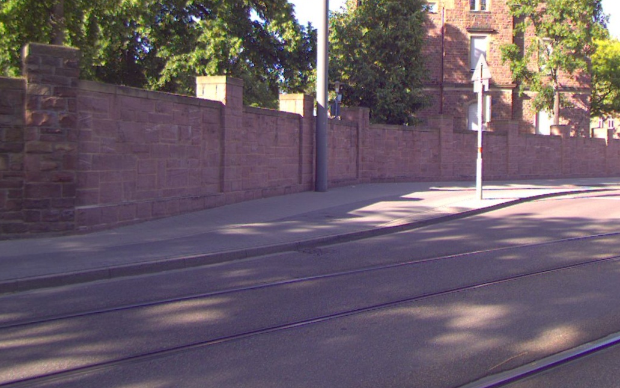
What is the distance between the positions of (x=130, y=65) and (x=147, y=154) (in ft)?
94.6

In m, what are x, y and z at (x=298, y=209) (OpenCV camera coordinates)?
(-0.23, 0.29, 12.32)

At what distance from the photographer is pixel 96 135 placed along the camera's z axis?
9606 mm

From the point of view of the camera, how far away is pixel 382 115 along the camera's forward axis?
25.6 meters

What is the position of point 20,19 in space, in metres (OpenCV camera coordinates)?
(-9.12, -5.30, 18.61)

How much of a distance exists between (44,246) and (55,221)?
44.5 inches

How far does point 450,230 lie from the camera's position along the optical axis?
1070 cm

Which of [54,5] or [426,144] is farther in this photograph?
[426,144]

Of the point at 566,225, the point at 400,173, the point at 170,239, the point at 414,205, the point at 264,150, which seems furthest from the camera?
the point at 400,173

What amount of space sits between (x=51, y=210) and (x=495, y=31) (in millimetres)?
39378

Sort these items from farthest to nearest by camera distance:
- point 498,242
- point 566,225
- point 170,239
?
point 566,225, point 498,242, point 170,239

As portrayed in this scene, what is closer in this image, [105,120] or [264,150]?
[105,120]

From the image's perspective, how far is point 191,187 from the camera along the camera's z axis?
12.1 m

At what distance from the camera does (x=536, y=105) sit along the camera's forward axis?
1617 inches

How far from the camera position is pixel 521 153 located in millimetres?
28091

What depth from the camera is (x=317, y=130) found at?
1689 centimetres

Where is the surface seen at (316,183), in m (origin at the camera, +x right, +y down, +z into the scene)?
(0.19, -0.31, 17.00)

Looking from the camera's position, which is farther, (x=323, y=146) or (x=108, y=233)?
(x=323, y=146)

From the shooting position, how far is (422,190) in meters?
17.3

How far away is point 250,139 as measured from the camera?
14210mm

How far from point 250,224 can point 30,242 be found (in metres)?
3.38

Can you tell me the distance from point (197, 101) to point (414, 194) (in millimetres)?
6996

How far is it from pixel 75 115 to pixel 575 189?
1797cm
